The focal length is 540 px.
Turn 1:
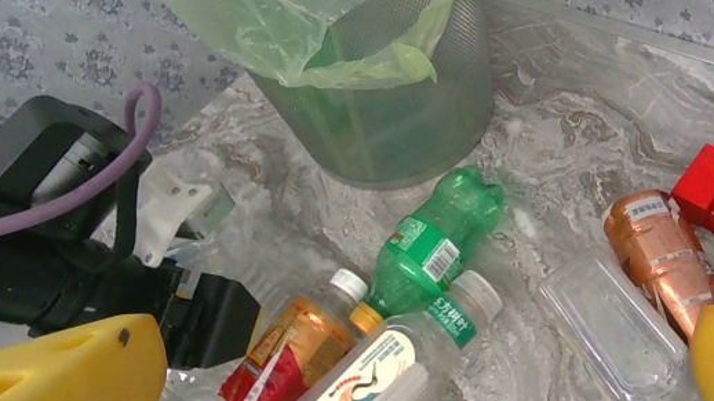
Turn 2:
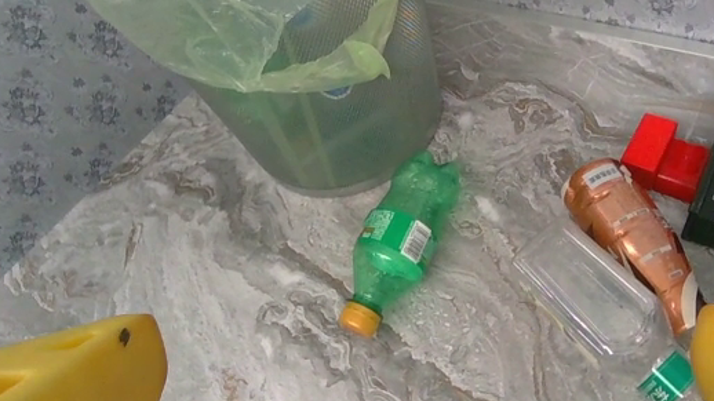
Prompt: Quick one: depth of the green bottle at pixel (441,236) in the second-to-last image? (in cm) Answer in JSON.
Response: {"answer_cm": 42.6}

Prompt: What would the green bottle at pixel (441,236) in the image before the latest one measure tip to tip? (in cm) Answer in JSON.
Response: {"answer_cm": 13.9}

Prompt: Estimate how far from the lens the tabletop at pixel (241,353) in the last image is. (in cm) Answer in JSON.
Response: {"answer_cm": 45.3}

